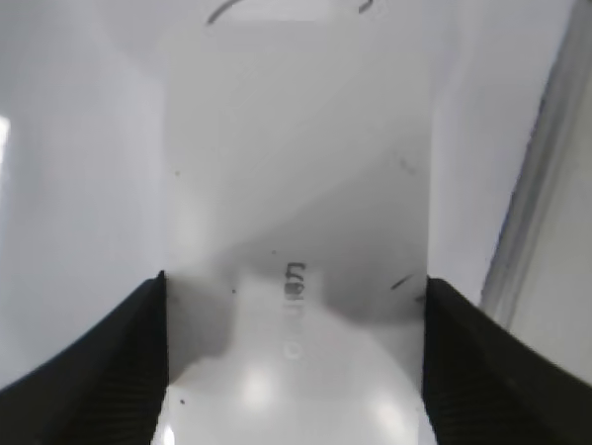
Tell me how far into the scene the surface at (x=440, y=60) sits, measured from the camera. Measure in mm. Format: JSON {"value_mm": 280}
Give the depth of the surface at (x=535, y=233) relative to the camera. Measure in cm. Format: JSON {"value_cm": 29.7}
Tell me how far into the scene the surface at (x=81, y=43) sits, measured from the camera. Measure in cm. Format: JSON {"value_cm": 27.9}
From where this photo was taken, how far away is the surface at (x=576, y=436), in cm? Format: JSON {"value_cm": 6.1}
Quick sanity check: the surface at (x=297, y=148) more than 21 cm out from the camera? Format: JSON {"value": false}
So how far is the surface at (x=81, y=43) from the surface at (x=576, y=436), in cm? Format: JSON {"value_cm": 29.9}
